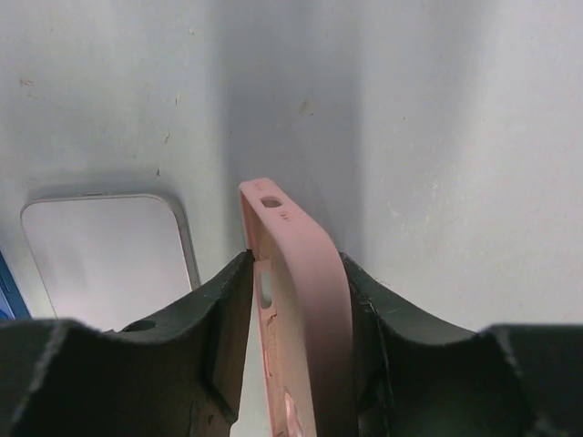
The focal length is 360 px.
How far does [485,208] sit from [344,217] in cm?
5.5

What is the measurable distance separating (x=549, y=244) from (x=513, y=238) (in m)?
0.015

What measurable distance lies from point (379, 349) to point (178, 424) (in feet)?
0.133

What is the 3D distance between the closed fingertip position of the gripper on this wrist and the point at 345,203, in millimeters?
33

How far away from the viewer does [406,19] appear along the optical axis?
0.119 m

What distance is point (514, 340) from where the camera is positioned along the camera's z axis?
3.3cm

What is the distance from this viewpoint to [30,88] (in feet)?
0.450

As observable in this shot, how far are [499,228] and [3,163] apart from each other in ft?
0.684

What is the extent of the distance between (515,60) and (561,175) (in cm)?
4.7

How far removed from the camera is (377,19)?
4.70 inches

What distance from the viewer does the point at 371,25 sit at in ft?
0.394

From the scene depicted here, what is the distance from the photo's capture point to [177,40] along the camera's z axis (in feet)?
0.416

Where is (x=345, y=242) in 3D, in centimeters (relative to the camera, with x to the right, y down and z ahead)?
(2.1, 0.9, 15.0)

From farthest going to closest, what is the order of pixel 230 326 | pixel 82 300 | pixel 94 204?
1. pixel 82 300
2. pixel 94 204
3. pixel 230 326

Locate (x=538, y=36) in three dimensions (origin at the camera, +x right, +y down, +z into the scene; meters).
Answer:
(0.081, -0.062, 0.118)

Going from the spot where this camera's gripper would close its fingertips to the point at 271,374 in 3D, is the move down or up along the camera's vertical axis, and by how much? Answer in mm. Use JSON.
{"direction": "down", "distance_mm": 55}

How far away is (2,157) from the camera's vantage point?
14.9 cm

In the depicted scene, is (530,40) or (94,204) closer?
(530,40)

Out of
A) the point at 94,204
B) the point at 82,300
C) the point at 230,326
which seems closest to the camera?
the point at 230,326

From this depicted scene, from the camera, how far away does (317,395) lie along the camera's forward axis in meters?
0.086

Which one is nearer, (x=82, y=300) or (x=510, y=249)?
(x=510, y=249)

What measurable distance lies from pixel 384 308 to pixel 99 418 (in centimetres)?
6.4

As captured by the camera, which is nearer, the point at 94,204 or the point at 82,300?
the point at 94,204

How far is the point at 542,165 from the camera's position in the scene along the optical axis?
0.434 feet

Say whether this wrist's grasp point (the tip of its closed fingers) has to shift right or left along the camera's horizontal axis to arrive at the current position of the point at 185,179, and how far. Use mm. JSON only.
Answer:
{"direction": "left", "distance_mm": 44}

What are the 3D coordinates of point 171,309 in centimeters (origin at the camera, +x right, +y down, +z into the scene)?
(-3.1, 2.2, 8.9)

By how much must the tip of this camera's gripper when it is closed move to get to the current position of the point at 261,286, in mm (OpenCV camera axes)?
(-12, 9, -6)
